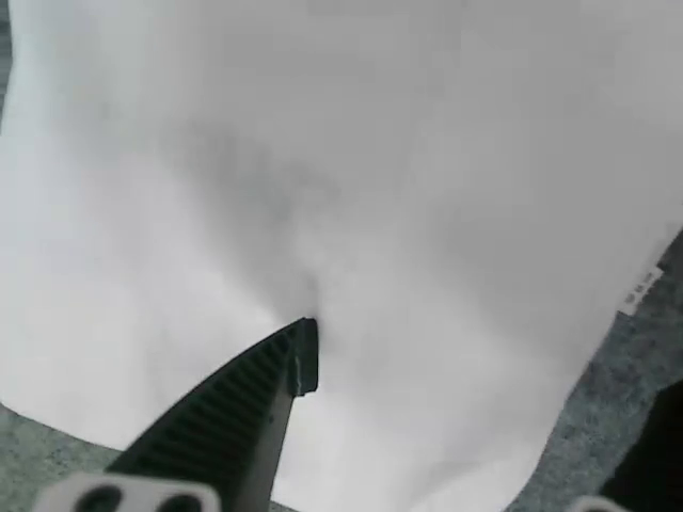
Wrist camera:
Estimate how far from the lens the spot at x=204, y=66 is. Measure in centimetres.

11.5 cm.

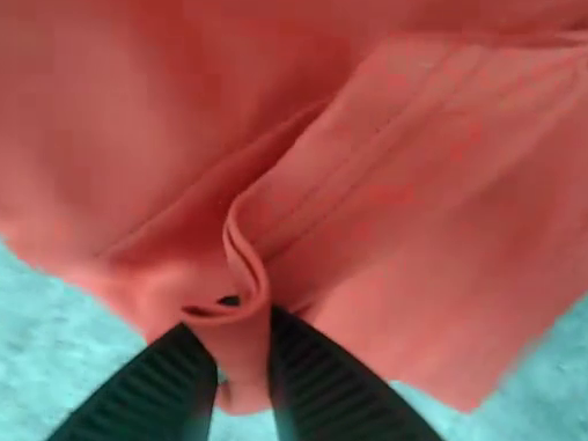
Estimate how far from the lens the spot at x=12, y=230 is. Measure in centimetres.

12.9 cm.

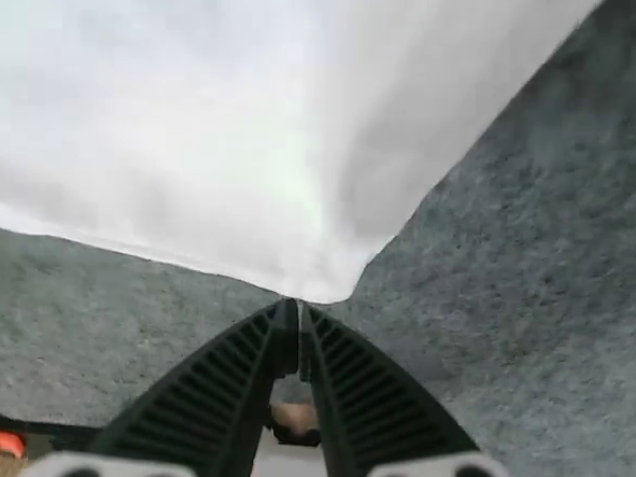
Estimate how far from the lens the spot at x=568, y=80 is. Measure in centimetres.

12.3 cm.

